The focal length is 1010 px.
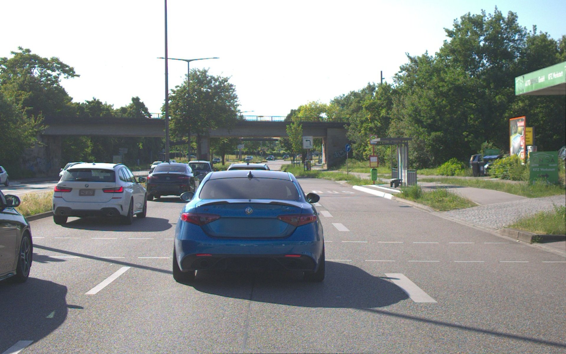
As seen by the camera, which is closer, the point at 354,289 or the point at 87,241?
the point at 354,289

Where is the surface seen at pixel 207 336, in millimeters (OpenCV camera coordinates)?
(-649, 1424, 8893)

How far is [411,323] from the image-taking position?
9773 millimetres

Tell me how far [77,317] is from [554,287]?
20.3 ft

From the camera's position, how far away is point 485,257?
56.1ft

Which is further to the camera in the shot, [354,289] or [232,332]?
[354,289]

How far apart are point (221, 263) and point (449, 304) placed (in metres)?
2.57

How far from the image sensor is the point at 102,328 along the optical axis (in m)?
9.28

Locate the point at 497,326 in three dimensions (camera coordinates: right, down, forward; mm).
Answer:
(2077, 1459, 9693)

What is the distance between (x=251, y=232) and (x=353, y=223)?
48.6 feet

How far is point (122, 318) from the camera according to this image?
10001 millimetres

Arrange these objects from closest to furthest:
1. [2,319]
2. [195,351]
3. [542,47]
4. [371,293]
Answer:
[195,351] → [2,319] → [371,293] → [542,47]

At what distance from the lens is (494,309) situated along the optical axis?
423 inches

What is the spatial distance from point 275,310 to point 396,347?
2.57 metres

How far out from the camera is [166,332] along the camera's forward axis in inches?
363

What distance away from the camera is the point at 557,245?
19464 mm

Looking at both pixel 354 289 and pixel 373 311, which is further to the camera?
pixel 354 289

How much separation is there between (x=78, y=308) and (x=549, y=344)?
479 centimetres

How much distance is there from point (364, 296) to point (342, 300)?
48 cm

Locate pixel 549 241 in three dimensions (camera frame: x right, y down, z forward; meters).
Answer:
(5.26, 1.33, 19.76)

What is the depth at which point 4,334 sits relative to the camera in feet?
29.9

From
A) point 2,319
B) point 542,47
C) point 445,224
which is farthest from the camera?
point 542,47

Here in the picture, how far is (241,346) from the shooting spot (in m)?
8.49
